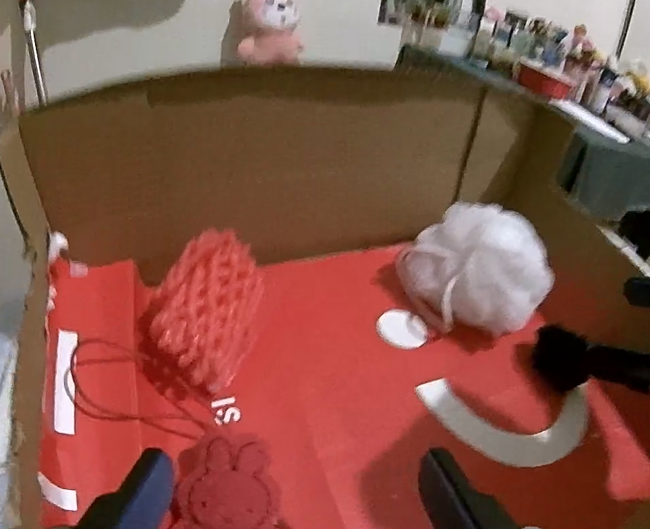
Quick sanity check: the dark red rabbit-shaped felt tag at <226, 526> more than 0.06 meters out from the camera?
yes
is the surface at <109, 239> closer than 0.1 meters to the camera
no
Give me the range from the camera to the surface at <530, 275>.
0.243 meters
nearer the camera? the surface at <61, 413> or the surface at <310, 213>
the surface at <61, 413>
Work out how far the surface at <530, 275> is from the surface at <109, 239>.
0.258 meters
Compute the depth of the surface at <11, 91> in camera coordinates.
0.703 meters
